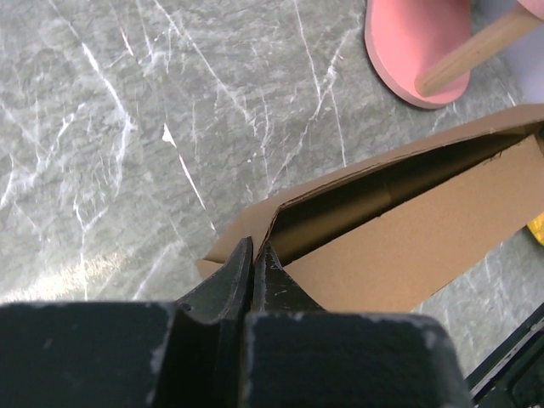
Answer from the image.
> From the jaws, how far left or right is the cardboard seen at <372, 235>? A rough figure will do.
Right: 6 cm
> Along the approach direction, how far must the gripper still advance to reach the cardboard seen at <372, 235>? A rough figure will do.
3 cm
